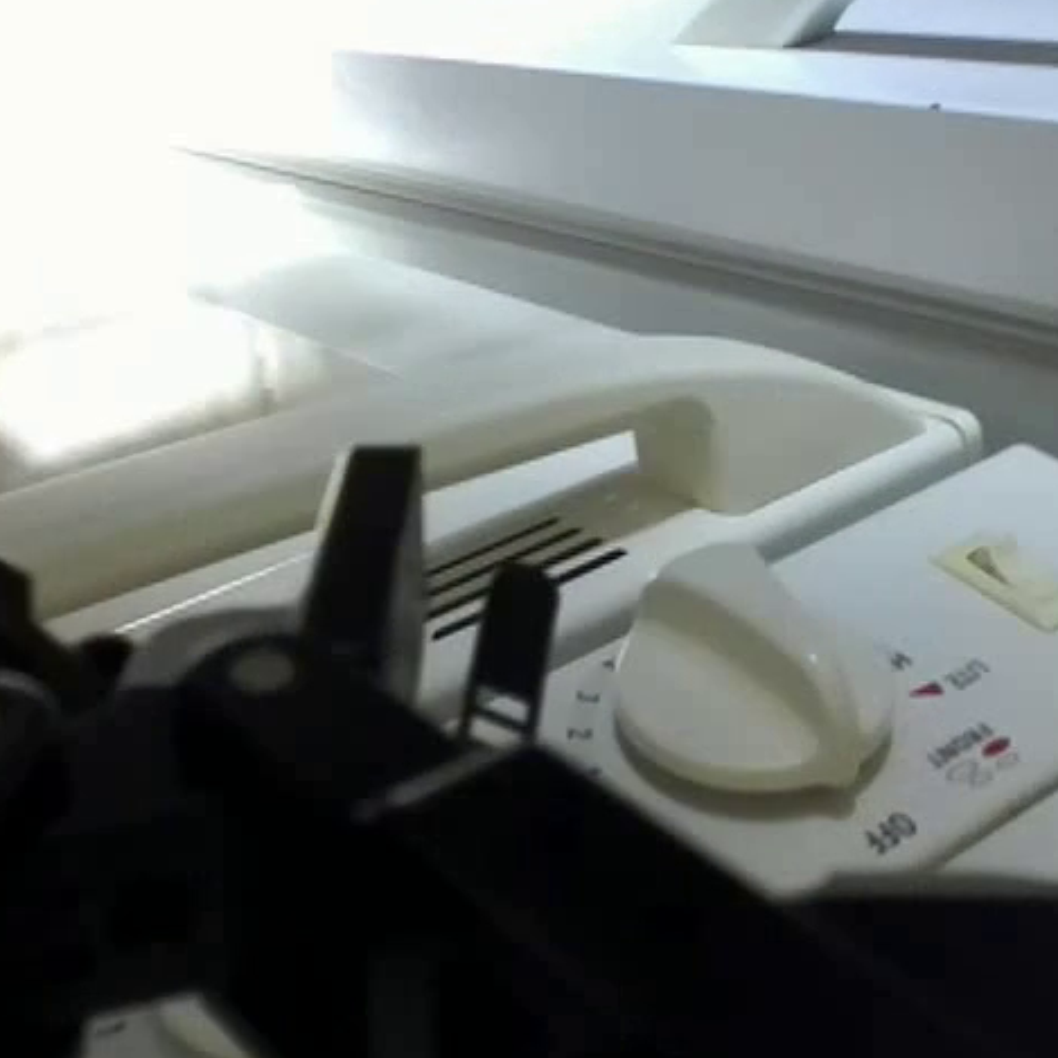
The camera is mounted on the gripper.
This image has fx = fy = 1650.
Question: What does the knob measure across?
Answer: 3.6cm.

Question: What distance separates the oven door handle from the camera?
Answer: 34.5cm.

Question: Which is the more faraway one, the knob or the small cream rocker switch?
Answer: The small cream rocker switch.

